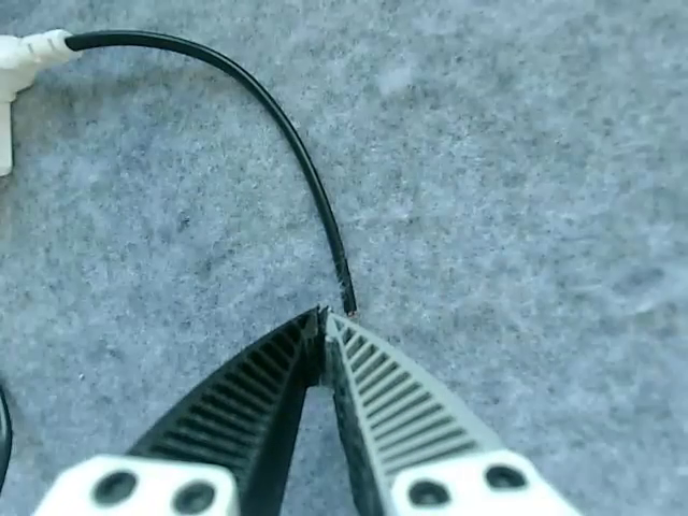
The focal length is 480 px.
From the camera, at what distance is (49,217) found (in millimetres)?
172

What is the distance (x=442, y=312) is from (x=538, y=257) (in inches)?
1.18

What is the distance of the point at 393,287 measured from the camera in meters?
0.143

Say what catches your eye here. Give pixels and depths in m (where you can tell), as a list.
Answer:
- white plug (22, 59): 0.160 m
- black cord (300, 149)

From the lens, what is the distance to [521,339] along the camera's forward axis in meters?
0.133

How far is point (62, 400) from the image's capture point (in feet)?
0.557

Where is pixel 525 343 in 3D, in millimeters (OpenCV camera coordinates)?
(49, 23, 133)

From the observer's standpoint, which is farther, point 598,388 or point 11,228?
point 11,228

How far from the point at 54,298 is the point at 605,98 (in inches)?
7.27

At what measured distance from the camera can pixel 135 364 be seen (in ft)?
0.533

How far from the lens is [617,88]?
128 mm

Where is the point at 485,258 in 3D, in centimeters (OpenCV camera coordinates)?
(4.0, 0.0, 13.6)

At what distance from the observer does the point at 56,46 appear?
0.520 ft

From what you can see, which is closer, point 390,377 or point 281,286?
point 390,377

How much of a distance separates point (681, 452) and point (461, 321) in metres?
0.063

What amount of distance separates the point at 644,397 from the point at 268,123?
13.0cm

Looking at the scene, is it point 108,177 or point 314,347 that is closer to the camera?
point 314,347

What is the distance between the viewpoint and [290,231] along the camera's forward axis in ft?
0.490
